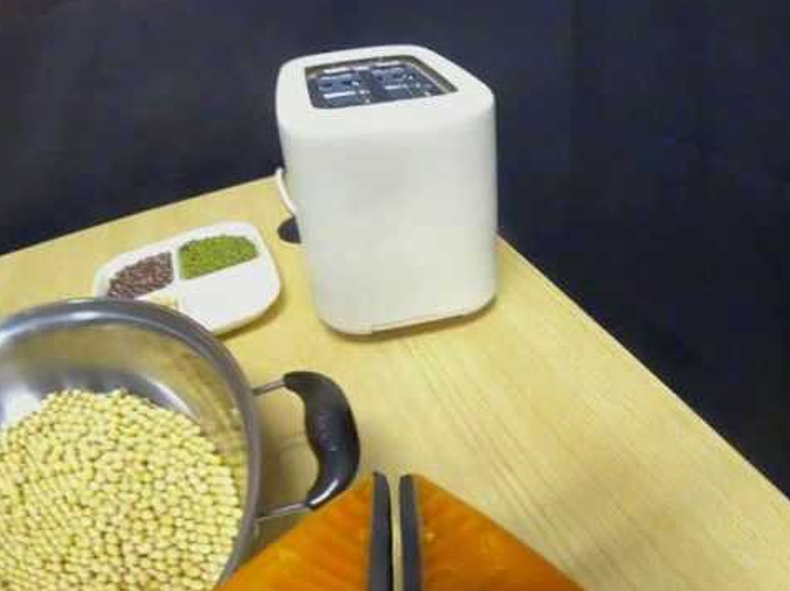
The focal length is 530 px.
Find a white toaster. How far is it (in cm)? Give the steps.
Position in the image: (380, 109)
Edges: (283, 192), (496, 185)
Apparent size = √((496 − 283)² + (192 − 185)²) = 213 px
Actual size ≈ 11.8 cm
Distance = focal length × actual size ÷ apparent size = 530 × 11.8 ÷ 213 = 29.4 cm
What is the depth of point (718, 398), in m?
0.670
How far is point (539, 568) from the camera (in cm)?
8.8
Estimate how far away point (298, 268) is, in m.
0.423
